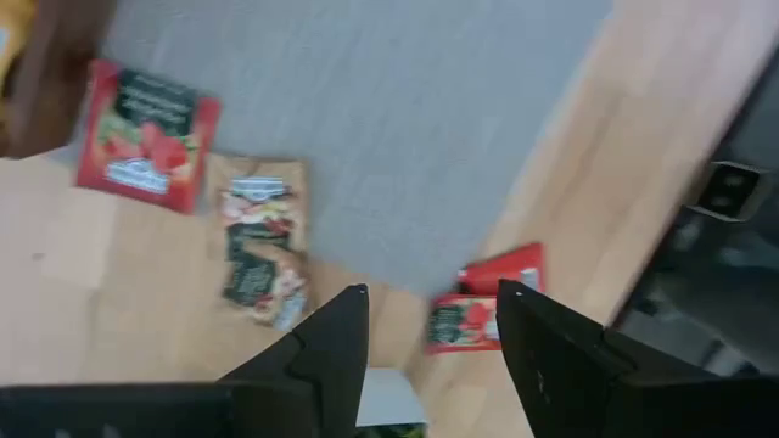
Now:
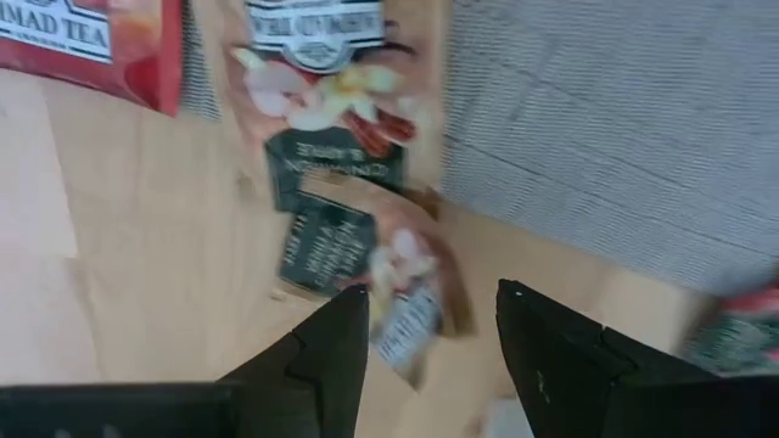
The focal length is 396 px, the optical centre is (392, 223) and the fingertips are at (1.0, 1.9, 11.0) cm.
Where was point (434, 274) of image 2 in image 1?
[304, 286]
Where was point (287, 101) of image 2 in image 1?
[241, 212]
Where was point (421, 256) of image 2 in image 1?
[298, 278]
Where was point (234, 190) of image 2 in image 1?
[206, 251]
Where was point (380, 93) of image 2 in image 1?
[281, 210]
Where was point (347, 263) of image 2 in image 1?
[261, 286]
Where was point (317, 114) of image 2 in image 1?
[253, 217]
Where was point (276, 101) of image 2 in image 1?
[236, 211]
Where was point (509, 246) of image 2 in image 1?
[336, 277]
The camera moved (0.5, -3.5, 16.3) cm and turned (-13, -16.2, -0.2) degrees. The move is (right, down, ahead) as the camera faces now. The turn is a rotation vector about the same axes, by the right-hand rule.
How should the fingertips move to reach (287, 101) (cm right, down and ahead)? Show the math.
Same point in image 1: (241, 212)
Lens distortion: small
Corrected for the turn = (241, 212) rotated by (13, 16.2, 0.2) degrees = (358, 123)
Shift in x = 358 - 287 = 71 px
Pixels from centre = 358 - 392 = -34 px
Depth = (focal length * move right - pixels from centre * move ahead) / shift = (396 * 0.5 - (-34) * 16.3) / 71 = (198 - (-554.2)) / 71 = 752.2 / 71 = 10.6 cm
Right of the camera = (x - centre x) * depth / focal length = (287 - 392) * 10.6 / 396 = -2.8 cm
Down from the camera = (y - centre y) * depth / focal length = (101 - 223) * 10.6 / 396 = -3.3 cm
From the fingertips = (right, down, depth) - fingertips = (-2.8, -3.3, 10.6) - (1.0, 1.9, 11.0) = (-3.8, -5.2, -0.4) cm
If I closed now, would that point be between the fingertips? no
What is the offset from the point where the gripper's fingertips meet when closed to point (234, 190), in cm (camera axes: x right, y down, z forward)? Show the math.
Same point in image 1: (206, 251)
Lens distortion: small
Corrected for the turn = (206, 251) rotated by (13, 16.2, 0.2) degrees = (329, 161)
Shift in x = 329 - 234 = 95 px
Pixels from centre = 329 - 392 = -63 px
Depth = (focal length * move right - pixels from centre * move ahead) / shift = (396 * 0.5 - (-63) * 16.3) / 95 = (198 - (-1026.9)) / 95 = 1224.9 / 95 = 12.9 cm
Right of the camera = (x - centre x) * depth / focal length = (234 - 392) * 12.9 / 396 = -5.1 cm
Down from the camera = (y - centre y) * depth / focal length = (190 - 223) * 12.9 / 396 = -1.1 cm
From the fingertips = (right, down, depth) - fingertips = (-5.1, -1.1, 12.9) - (1.0, 1.9, 11.0) = (-6.1, -3.0, 1.9) cm
If I closed now, would that point be between the fingertips? no
